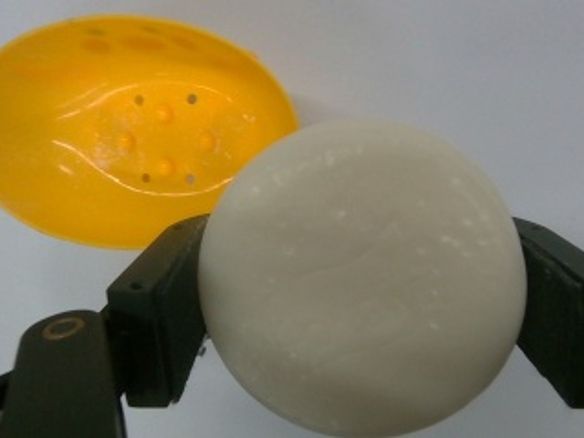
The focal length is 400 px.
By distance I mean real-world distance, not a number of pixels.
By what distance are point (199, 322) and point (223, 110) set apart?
3.80 inches

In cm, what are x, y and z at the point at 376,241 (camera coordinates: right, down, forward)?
(1.6, 0.4, 7.4)

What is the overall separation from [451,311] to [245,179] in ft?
0.15

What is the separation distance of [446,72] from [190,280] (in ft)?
0.41

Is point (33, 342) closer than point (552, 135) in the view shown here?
Yes

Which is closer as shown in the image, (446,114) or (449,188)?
(449,188)

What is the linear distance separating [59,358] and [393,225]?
2.28 inches

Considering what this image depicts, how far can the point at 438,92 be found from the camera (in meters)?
0.15

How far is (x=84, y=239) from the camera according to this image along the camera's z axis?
0.483 feet

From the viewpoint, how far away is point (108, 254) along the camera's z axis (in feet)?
0.68

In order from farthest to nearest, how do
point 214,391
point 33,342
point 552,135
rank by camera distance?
point 214,391, point 552,135, point 33,342

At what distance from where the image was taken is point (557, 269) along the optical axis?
0.231 feet

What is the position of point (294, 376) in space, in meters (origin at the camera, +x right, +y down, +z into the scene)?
(0.001, 0.032, 0.080)

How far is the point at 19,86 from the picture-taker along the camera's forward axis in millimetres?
148

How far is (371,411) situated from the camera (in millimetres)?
77

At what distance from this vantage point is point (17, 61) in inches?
5.46

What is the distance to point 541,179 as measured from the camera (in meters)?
0.14
